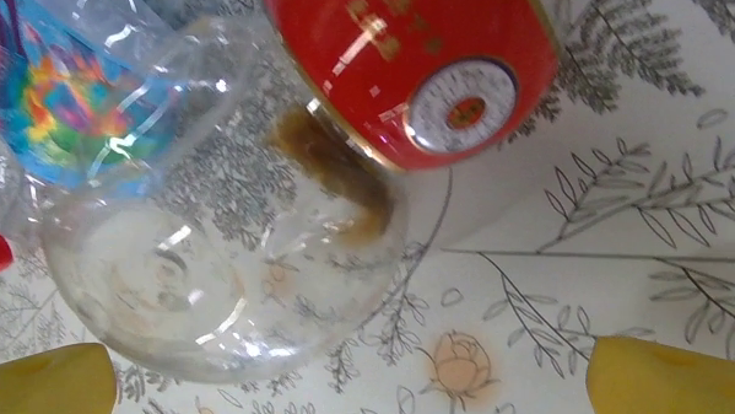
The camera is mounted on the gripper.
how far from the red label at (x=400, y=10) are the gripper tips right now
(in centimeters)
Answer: I estimate 6.6 centimetres.
